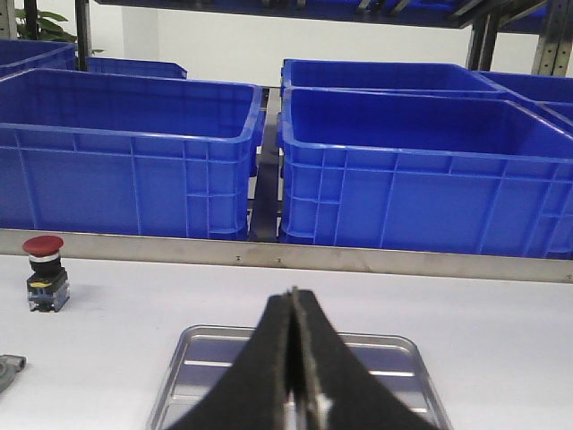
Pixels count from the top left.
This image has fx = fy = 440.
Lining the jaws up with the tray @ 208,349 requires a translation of 7.6cm to the left and 20.8cm down.
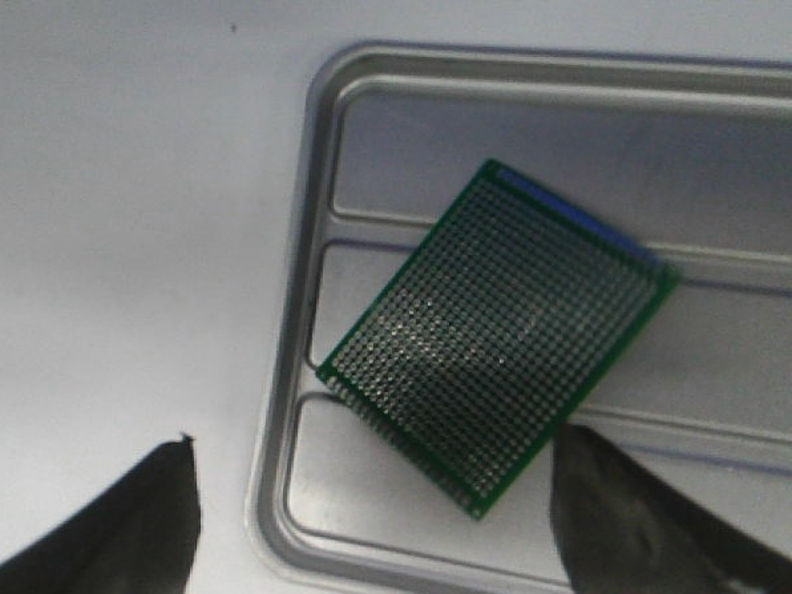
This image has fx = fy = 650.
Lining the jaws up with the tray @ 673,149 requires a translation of 8.0cm to the right and 4.9cm up.
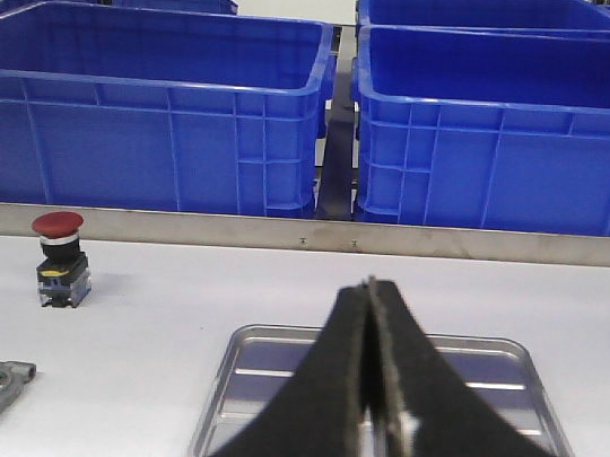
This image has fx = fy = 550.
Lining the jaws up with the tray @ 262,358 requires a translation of 7.6cm to the left and 20.8cm down.
